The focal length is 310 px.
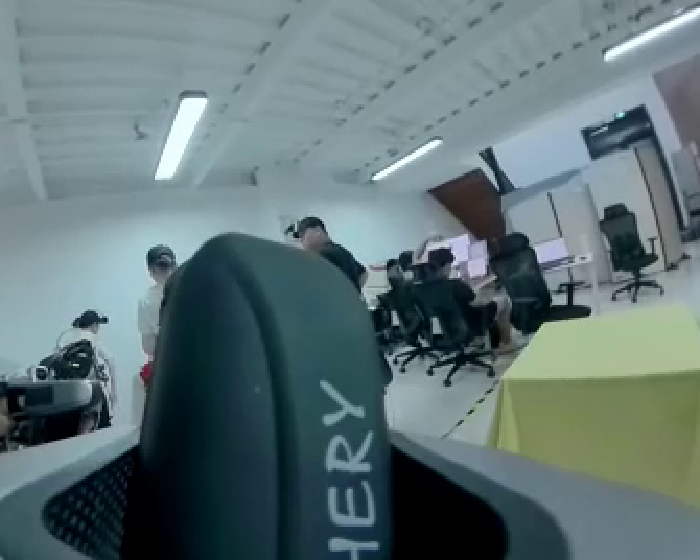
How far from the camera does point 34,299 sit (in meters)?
2.06

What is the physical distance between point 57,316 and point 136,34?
2622 millimetres

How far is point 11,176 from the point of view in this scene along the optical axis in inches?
72.07

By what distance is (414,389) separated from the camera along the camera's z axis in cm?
291.5

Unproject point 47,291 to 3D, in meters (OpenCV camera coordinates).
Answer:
(-2.891, 0.110, 2.163)

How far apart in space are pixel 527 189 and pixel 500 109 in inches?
67.50

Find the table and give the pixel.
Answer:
(627, 398)

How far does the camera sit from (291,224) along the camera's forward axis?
4204 millimetres

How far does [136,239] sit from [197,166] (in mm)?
1082

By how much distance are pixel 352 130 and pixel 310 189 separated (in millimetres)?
1281

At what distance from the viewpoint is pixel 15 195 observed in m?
1.97

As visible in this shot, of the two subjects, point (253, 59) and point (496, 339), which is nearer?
point (253, 59)

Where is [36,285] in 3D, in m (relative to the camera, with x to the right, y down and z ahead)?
(-2.982, 0.045, 2.100)

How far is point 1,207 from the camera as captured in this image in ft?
6.29

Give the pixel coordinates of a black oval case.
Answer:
(249, 531)

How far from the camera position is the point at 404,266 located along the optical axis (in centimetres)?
350.2

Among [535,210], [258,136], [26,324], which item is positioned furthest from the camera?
[535,210]

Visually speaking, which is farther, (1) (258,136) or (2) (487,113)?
(2) (487,113)

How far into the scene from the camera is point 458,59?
2559 millimetres
